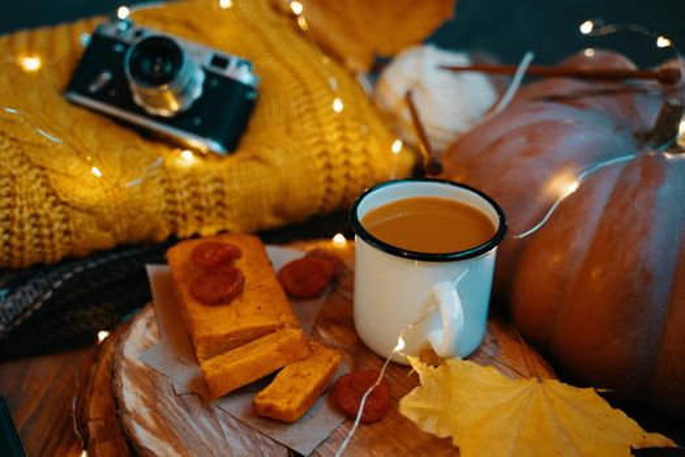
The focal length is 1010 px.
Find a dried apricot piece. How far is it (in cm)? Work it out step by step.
Position in the image: (358, 389)
Edge pixels: (335, 383), (389, 406)
Span in the image = sqrt((389 - 335)**2 + (406 - 383)**2) = 59 px
Real span ~ 3.2 cm
Distance from the camera = focal length * real span / span in the image = 1010 * 3.2 / 59 = 54.8 cm
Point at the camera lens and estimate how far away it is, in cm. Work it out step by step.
Position in the image: (162, 76)
Edge pixels: (137, 43), (187, 107)
Span in the image = sqrt((187 - 137)**2 + (107 - 43)**2) = 81 px
Real span ~ 5.7 cm
Distance from the camera = focal length * real span / span in the image = 1010 * 5.7 / 81 = 71.1 cm
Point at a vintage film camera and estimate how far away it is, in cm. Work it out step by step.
Position in the image: (166, 85)
Edge pixels: (81, 59), (249, 112)
Span in the image = sqrt((249 - 81)**2 + (112 - 59)**2) = 176 px
Real span ~ 12.7 cm
Distance from the camera = focal length * real span / span in the image = 1010 * 12.7 / 176 = 72.9 cm
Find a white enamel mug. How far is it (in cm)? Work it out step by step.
Position in the image: (422, 278)
Edge pixels: (416, 354), (427, 179)
Span in the image = sqrt((427 - 416)**2 + (354 - 179)**2) = 175 px
Real span ~ 9.7 cm
Distance from the camera = focal length * real span / span in the image = 1010 * 9.7 / 175 = 56.0 cm
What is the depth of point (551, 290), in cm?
60.6
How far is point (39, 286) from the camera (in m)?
0.653
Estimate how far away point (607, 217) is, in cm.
59.4
